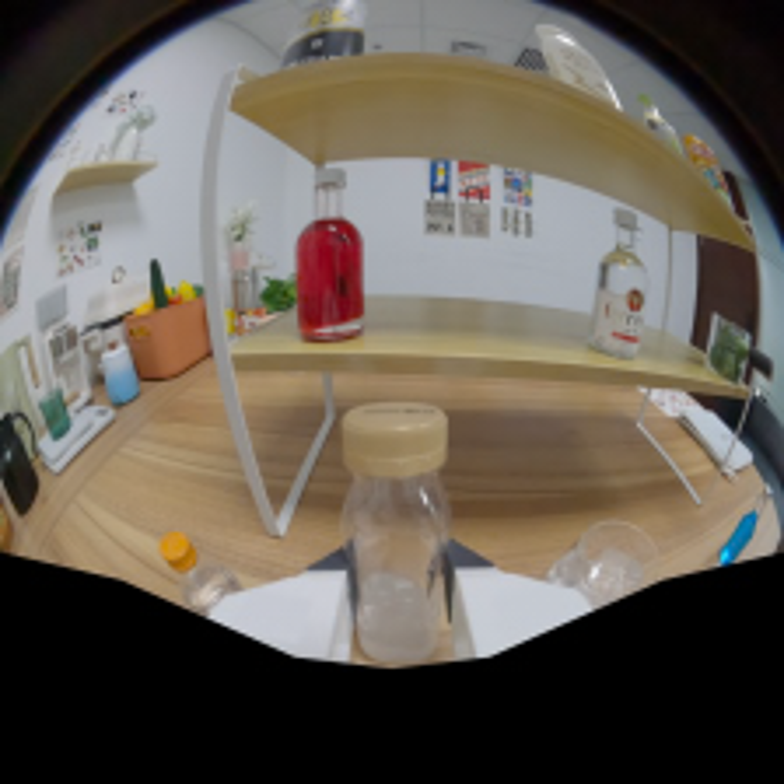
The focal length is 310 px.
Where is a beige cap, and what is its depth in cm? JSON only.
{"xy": [393, 439], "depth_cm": 8.7}
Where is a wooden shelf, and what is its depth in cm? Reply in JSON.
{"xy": [474, 341], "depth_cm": 16.9}
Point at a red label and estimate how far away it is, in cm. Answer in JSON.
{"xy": [617, 299], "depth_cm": 13.9}
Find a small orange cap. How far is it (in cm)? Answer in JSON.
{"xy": [176, 551], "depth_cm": 9.9}
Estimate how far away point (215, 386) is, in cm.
49.0
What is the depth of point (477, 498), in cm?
26.8
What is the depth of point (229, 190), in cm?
104.9
